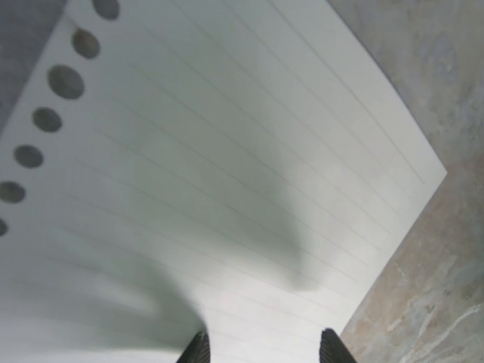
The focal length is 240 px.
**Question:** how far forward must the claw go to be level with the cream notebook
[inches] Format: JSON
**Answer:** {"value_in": 0.7}

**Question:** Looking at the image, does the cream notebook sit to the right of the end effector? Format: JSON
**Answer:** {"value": false}

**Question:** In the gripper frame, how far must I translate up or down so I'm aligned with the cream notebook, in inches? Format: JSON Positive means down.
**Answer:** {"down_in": -2.3}

